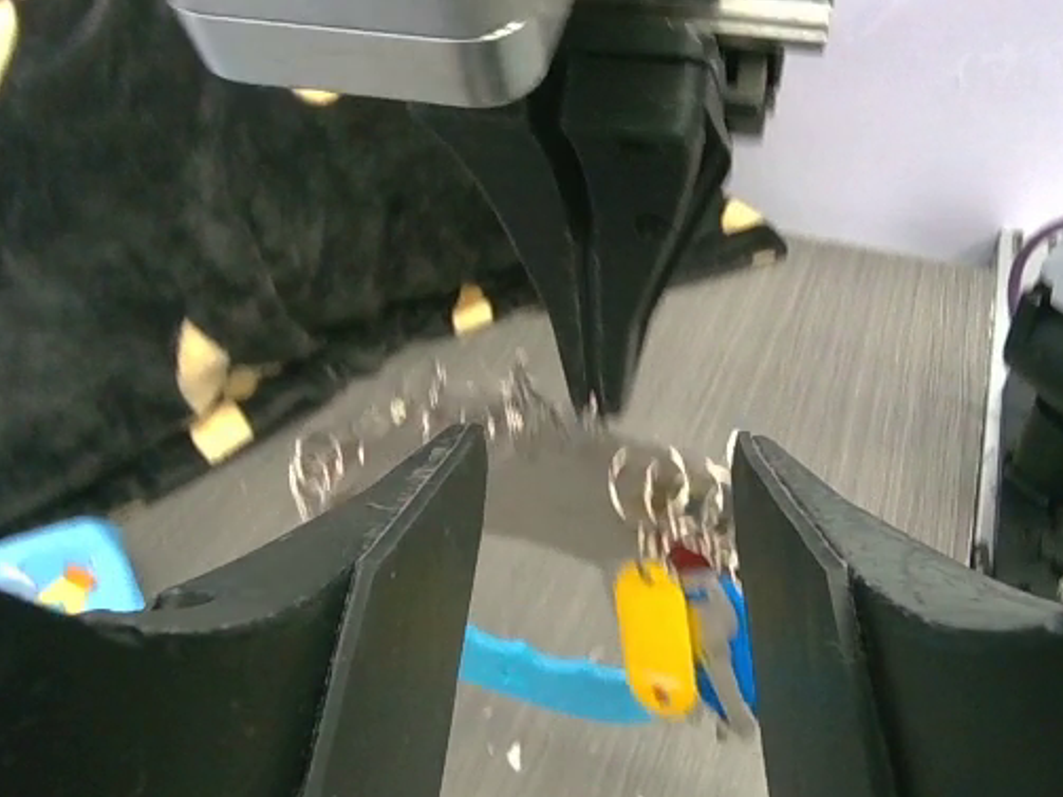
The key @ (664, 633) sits 23.8 cm from the camera.
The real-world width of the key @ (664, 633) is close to 2.1 cm.
